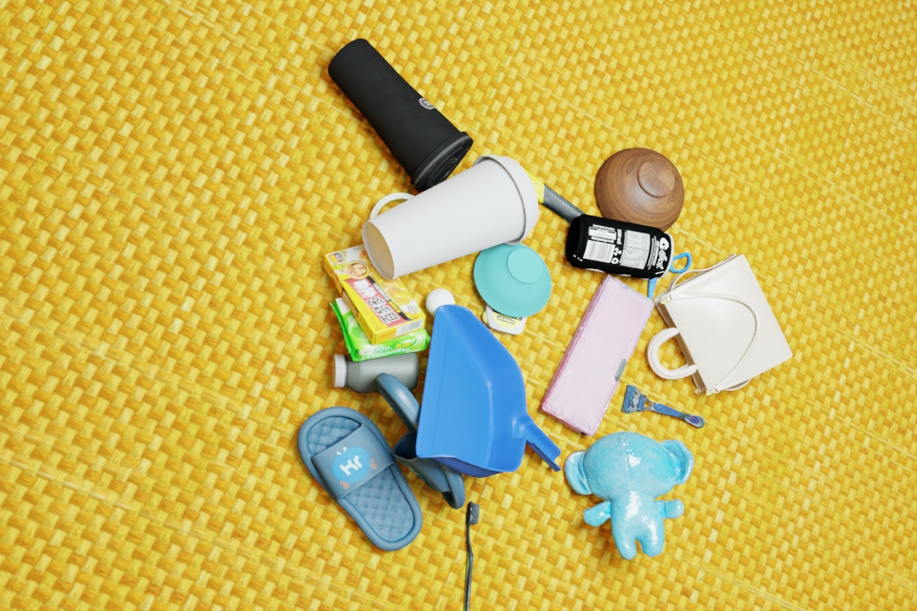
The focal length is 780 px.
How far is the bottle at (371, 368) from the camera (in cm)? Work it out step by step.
Edge pixels: (333, 373), (418, 372)
Real span parallel to the image plane ≈ 11.3 cm
Apparent span = sqrt((418 - 333)^2 + (373 - 372)^2) = 85 px
Distance = focal length * real span / apparent span = 780 * 11.3 / 85 = 103.7 cm
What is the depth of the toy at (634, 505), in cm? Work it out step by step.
Edge pixels: (564, 469), (692, 469)
Real span parallel to the image plane ≈ 18.1 cm
Apparent span = 692 - 564 = 128 px
Distance = focal length * real span / apparent span = 780 * 18.1 / 128 = 110.3 cm
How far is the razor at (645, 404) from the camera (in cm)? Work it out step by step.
Edge pixels: (622, 402), (704, 418)
Real span parallel to the image plane ≈ 12.6 cm
Apparent span = sqrt((704 - 622)^2 + (418 - 402)^2) = 84 px
Distance = focal length * real span / apparent span = 780 * 12.6 / 84 = 117.0 cm
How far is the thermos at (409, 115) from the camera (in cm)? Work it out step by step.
Edge pixels: (334, 55), (452, 172)
Real span parallel to the image plane ≈ 23.1 cm
Apparent span = sqrt((452 - 334)^2 + (172 - 55)^2) = 166 px
Distance = focal length * real span / apparent span = 780 * 23.1 / 166 = 108.5 cm
